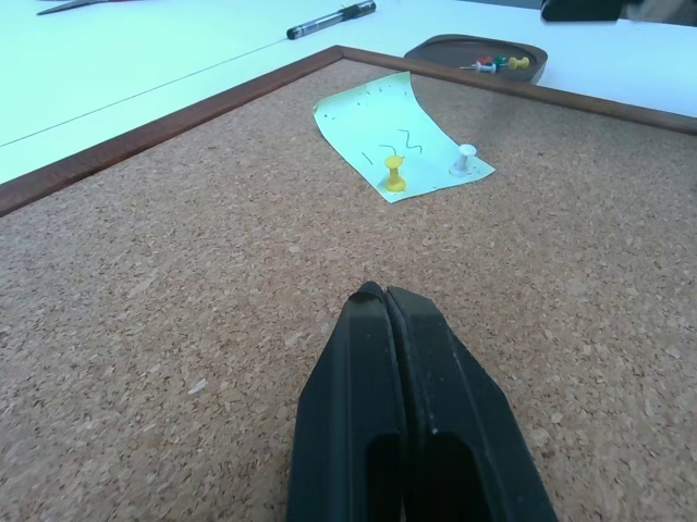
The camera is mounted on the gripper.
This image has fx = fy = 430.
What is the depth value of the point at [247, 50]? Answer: 34.0 centimeters
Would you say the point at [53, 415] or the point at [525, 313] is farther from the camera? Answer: the point at [525, 313]
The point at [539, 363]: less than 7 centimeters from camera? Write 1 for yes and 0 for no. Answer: 0
